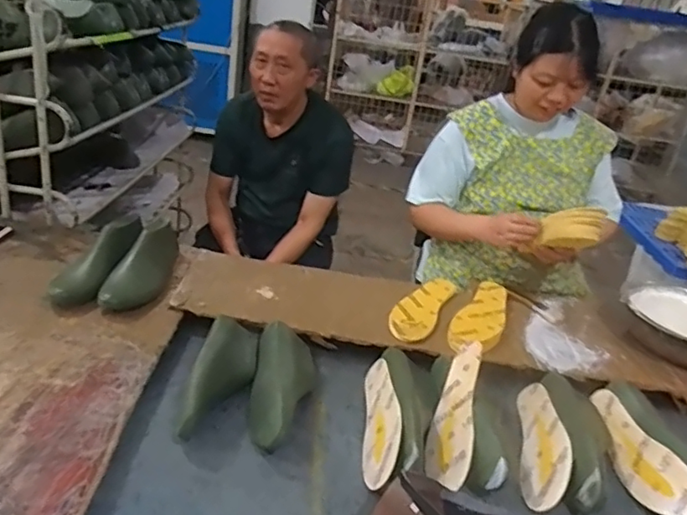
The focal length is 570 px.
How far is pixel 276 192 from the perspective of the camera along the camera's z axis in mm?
1637

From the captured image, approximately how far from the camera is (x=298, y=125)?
1552 mm

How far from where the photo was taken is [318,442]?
0.901 meters

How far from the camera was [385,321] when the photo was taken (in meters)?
1.123

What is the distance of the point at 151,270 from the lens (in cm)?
111.5

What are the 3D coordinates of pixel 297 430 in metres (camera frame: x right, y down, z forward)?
(-0.074, 0.275, 0.914)

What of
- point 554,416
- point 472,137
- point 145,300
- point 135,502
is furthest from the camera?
point 472,137

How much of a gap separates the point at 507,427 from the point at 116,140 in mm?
1572

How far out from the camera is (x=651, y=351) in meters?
1.152

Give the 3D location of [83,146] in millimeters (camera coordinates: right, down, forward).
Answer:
(-867, -369, 1837)

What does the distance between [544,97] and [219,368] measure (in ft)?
2.916

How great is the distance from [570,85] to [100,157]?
147.2 centimetres

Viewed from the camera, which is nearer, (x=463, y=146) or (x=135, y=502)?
(x=135, y=502)

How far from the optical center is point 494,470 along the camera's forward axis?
0.835 m

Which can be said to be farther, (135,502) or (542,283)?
(542,283)

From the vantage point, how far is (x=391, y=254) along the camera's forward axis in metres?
2.942

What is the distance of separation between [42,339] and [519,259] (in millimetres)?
1005

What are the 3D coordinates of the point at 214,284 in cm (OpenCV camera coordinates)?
(-26.5, 5.3, 114.9)

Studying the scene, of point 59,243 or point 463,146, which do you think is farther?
point 463,146

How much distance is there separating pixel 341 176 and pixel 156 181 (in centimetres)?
104.2

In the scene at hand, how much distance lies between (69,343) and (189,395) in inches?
10.64

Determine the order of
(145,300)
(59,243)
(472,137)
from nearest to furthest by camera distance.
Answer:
(145,300), (59,243), (472,137)

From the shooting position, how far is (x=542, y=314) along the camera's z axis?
1250 millimetres
